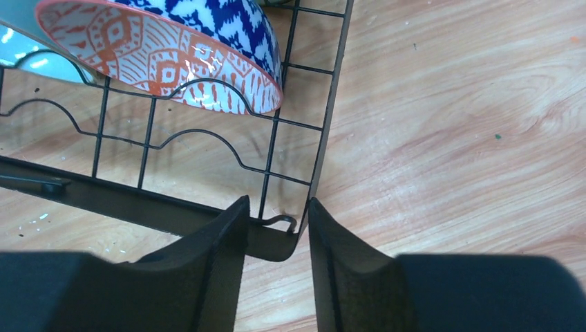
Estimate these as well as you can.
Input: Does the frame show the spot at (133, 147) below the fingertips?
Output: No.
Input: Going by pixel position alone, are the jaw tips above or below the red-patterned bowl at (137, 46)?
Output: Below.
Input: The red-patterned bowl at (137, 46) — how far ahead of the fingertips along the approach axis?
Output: 92 mm.
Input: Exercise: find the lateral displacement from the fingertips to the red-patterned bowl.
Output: 90 mm to the left.
